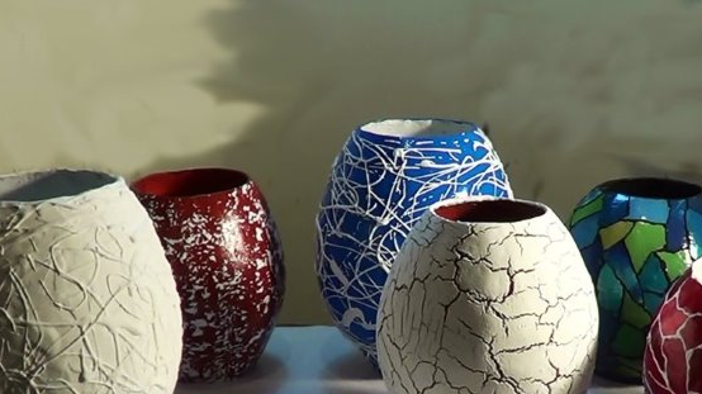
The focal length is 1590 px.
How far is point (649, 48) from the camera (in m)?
1.496
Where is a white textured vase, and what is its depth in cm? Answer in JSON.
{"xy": [42, 330], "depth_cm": 108.8}
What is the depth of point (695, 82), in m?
1.507
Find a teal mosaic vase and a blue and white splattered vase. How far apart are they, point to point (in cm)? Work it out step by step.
Teal mosaic vase: pixel (643, 256), depth ≈ 130.0 cm
Blue and white splattered vase: pixel (392, 205), depth ≈ 128.0 cm
Difference across the image ≈ 20.9 cm
Depth difference = 130.0 − 128.0 = 2.0 cm
Straight-line distance = √(difference across the image² + depth difference²) = √(20.9² + 2.0²) = 21.0 cm
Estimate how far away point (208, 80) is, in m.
1.502
